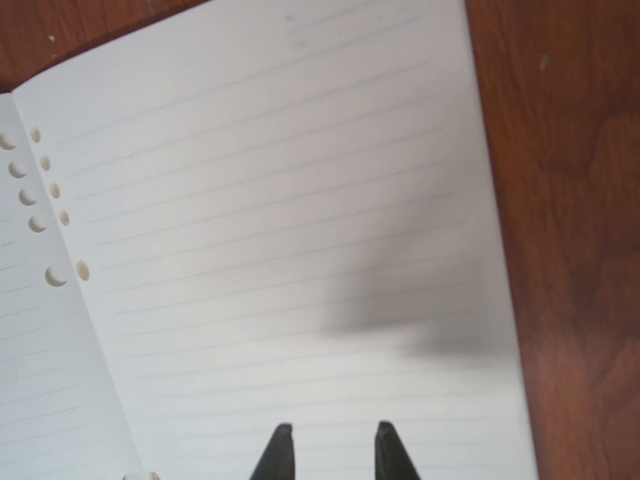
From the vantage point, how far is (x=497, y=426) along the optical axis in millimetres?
113

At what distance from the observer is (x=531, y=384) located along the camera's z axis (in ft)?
0.350

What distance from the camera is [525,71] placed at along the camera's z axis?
9.0 cm

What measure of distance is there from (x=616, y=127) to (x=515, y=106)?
24 millimetres

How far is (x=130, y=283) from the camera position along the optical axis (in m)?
0.141

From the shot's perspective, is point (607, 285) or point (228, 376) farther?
point (228, 376)

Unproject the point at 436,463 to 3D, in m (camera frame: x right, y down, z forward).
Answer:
(0.039, 0.069, 0.122)

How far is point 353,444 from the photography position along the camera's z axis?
0.129m

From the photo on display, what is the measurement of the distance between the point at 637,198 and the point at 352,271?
3.02 inches

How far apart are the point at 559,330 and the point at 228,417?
116mm

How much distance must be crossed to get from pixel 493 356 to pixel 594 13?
8.7 cm

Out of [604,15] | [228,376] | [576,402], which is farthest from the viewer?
[228,376]

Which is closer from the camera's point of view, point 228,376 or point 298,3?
point 298,3

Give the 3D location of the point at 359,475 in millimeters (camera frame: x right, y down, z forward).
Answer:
(14, 77, 132)

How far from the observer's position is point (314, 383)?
0.421 feet

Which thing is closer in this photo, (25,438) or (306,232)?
(306,232)

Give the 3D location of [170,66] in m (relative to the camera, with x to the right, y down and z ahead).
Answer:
(-0.045, -0.049, 0.117)

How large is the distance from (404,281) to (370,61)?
5.9 cm

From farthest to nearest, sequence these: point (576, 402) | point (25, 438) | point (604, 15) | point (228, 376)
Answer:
point (25, 438), point (228, 376), point (576, 402), point (604, 15)

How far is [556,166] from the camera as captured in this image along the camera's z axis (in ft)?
0.303

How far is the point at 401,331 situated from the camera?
0.377ft

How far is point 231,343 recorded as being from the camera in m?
0.134
